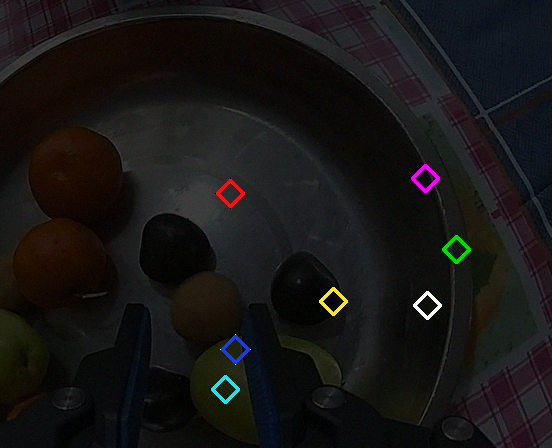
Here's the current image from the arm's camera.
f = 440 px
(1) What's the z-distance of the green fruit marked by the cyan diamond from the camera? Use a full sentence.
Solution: The depth at the green fruit marked by the cyan diamond is 5.2 in.
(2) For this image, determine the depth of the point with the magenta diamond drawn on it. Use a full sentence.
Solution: The distance between the lens and the point with the magenta diamond drawn on it is 6.1 in.
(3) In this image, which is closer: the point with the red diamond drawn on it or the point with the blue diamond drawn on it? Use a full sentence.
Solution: In the depth comparison of the point with the red diamond drawn on it and the point with the blue diamond drawn on it, the closer one is the point with the blue diamond drawn on it.
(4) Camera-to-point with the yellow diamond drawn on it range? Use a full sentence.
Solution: The depth at the point with the yellow diamond drawn on it is 6.2 in.
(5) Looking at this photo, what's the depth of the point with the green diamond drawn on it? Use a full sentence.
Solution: The estimated depth of the point with the green diamond drawn on it from the camera is 5.7 in.
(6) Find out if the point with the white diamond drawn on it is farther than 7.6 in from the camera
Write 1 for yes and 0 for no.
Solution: 0
